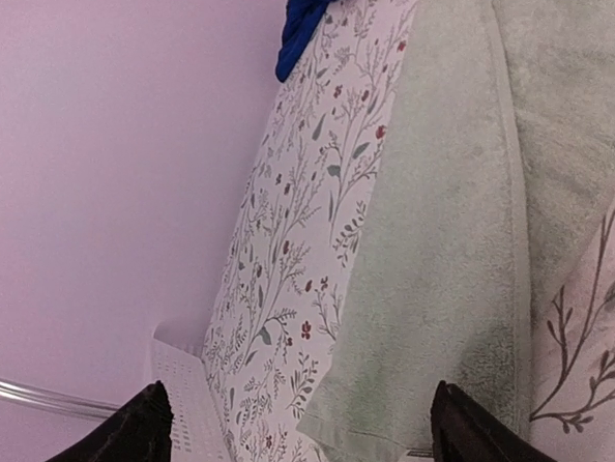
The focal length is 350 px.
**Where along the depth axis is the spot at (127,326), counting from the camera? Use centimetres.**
57.7 centimetres

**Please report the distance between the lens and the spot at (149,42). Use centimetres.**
47.3 centimetres

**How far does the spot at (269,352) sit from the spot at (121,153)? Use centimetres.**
39.2 centimetres

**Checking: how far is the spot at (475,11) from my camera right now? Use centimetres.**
18.3 centimetres

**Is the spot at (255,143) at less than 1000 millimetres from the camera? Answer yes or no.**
yes

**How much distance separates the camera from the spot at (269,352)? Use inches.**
13.8 inches

